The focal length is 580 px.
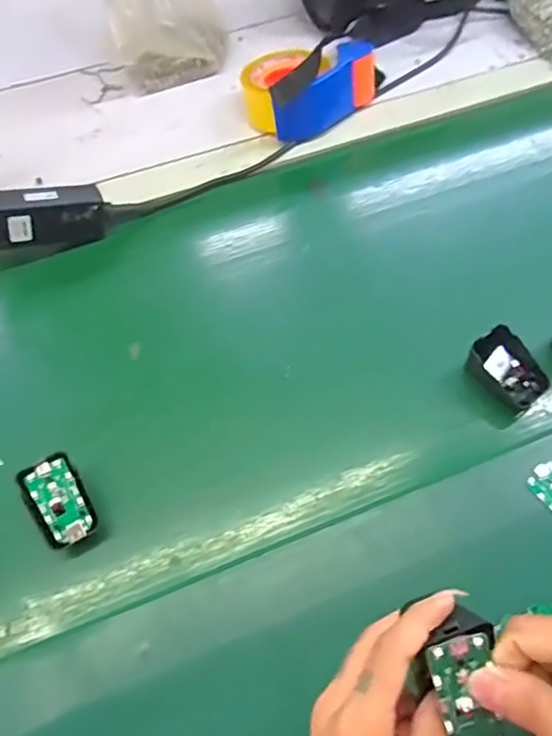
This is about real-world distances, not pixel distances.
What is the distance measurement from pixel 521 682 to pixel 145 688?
0.250 m

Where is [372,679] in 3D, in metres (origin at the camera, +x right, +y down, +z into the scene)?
(0.046, 0.149, 0.277)

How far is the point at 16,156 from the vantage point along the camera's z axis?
687mm

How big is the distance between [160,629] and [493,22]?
2.776ft

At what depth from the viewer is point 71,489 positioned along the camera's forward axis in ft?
1.482

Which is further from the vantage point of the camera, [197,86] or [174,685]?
[197,86]

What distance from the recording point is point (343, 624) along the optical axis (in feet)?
1.394

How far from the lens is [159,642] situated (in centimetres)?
40.9

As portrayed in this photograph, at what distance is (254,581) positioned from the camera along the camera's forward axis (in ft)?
1.413

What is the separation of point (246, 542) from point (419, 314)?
698mm

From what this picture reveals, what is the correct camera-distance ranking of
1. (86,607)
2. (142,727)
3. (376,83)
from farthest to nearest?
1. (376,83)
2. (86,607)
3. (142,727)

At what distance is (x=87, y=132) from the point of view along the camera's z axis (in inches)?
27.95

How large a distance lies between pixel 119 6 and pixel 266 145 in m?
0.220

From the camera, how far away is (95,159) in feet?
2.241

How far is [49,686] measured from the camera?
40.1 centimetres

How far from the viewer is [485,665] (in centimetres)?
28.8

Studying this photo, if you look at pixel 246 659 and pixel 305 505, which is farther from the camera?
pixel 305 505

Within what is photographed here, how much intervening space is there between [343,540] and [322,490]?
0.046 meters

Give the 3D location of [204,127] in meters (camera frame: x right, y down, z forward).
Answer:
(-0.089, -0.301, 0.724)

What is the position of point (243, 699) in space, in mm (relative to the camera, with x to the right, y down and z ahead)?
(-22, 232, 405)

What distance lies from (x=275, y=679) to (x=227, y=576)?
77 millimetres

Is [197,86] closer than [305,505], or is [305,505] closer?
[305,505]

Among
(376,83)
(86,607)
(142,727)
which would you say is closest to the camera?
(142,727)
